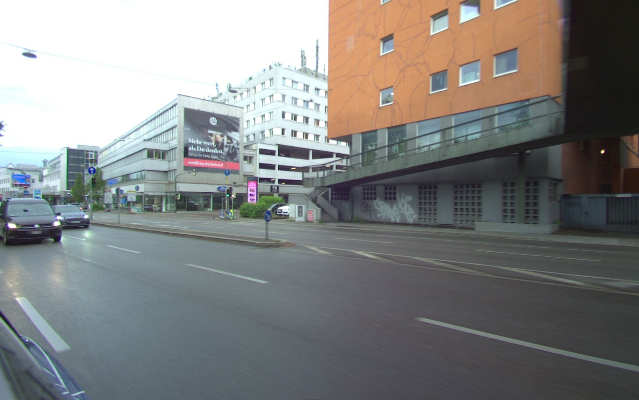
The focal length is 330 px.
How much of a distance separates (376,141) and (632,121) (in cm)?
1592

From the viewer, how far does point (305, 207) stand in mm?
28468

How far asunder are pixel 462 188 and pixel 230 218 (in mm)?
21159

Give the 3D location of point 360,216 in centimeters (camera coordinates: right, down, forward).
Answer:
(387, 140, 2773)

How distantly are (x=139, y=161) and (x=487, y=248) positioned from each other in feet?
197

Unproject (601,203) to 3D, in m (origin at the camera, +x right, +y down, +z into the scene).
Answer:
(15.99, 0.27, 18.49)

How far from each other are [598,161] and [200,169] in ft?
168

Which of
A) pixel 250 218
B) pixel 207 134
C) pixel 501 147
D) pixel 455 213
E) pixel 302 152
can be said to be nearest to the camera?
pixel 501 147

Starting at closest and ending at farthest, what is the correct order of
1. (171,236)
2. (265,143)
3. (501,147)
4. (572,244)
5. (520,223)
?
(572,244)
(171,236)
(501,147)
(520,223)
(265,143)

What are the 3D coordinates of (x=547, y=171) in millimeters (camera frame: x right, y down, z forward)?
(12508, -1445, 17849)

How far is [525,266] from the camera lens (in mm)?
7454

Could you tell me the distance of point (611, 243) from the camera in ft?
44.3

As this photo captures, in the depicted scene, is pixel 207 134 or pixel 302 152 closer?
pixel 207 134

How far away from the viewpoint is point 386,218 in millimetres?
25861

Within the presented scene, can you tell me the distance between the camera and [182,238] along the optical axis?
570 inches

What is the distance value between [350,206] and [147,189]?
41.4m

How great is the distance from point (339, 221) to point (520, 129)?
1580 cm

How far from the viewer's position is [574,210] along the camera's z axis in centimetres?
1938

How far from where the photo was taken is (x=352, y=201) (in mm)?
28391

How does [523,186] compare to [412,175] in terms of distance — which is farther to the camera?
[412,175]

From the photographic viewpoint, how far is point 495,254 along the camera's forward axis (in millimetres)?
9723

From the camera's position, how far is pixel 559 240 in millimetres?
14584

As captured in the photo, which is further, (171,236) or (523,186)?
(523,186)
